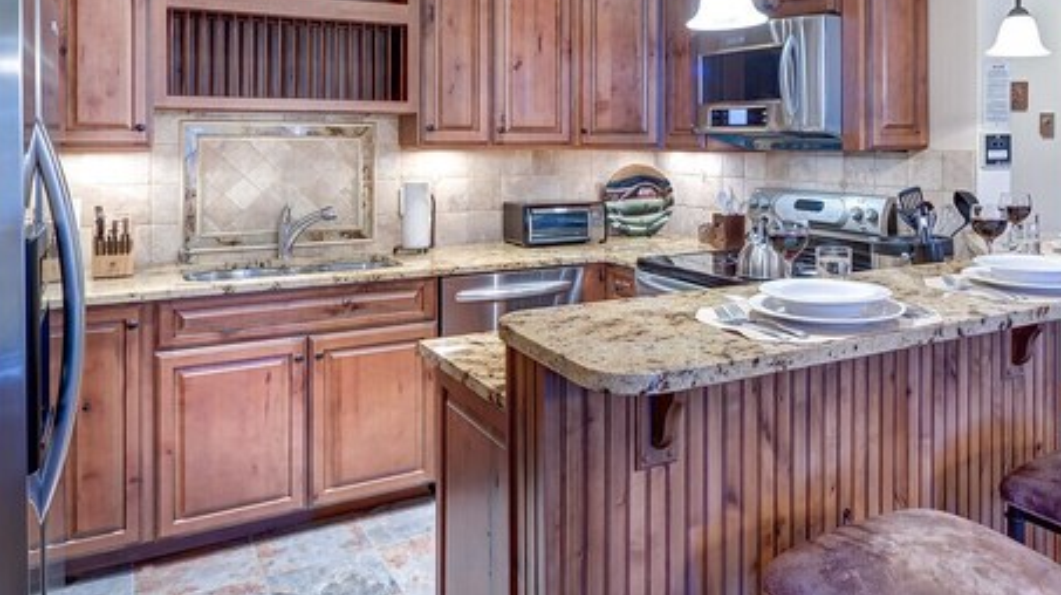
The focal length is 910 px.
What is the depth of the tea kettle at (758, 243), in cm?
305.1
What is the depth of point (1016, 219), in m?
2.33
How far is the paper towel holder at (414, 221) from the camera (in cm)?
407.8
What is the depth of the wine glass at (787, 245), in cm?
246.3
